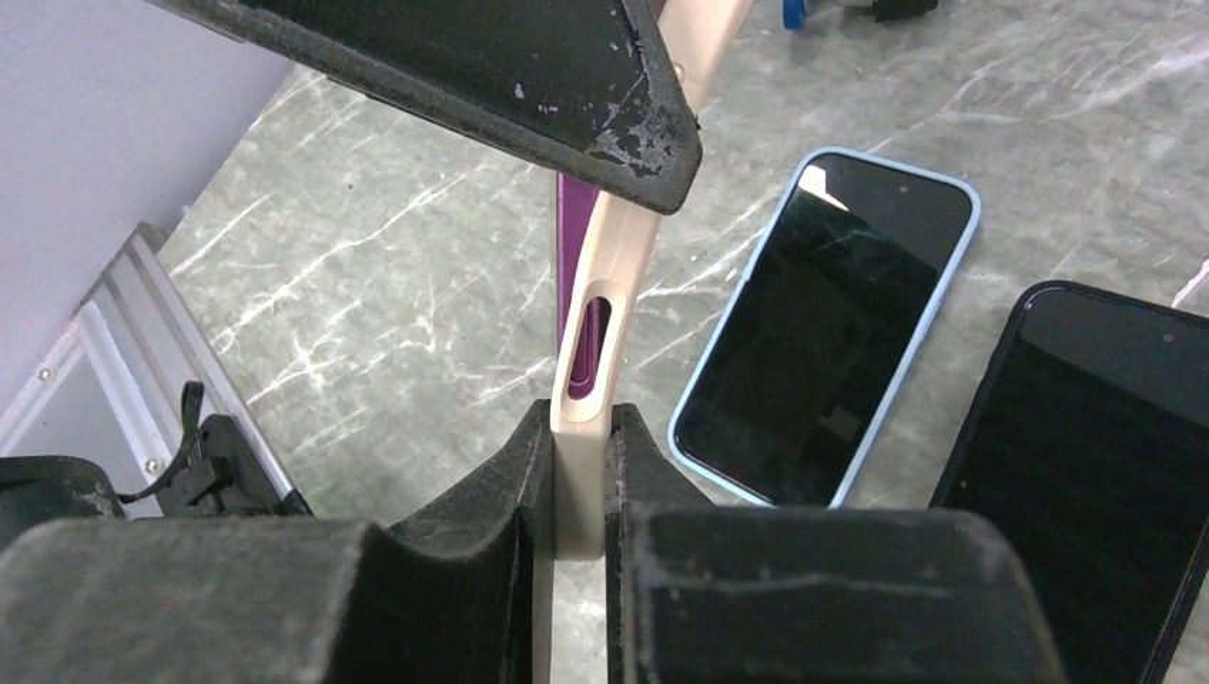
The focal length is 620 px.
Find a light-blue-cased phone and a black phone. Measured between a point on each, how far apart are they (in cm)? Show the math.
Light-blue-cased phone: pixel (827, 344), depth ≈ 24.9 cm
Black phone: pixel (1098, 470), depth ≈ 20.7 cm
Offset across the image ≈ 8.9 cm
Depth offset = 24.9 - 20.7 = 4.2 cm
Straight-line distance = sqrt(offset across the image^2 + depth offset^2) = sqrt(8.9^2 + 4.2^2) = 9.8 cm
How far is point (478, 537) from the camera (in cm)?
7.0
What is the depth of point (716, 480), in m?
0.252
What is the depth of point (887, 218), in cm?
25.1
